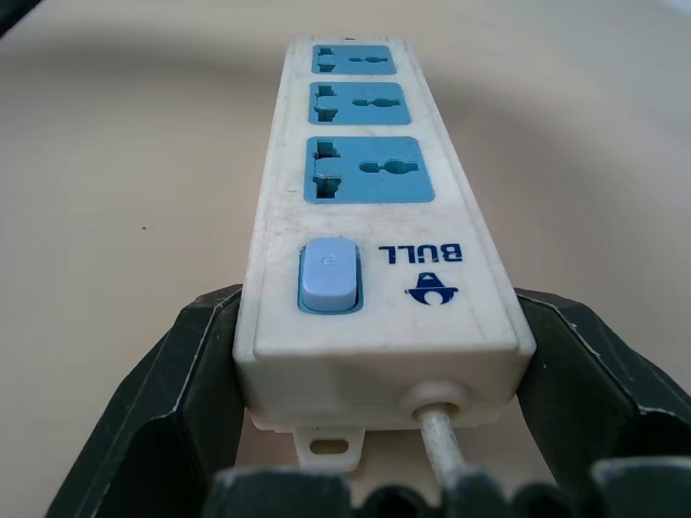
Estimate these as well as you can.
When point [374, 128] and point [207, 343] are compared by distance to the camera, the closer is point [207, 343].
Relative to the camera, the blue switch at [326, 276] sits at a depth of 0.08 m.
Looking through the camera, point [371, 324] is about 0.08 m away.
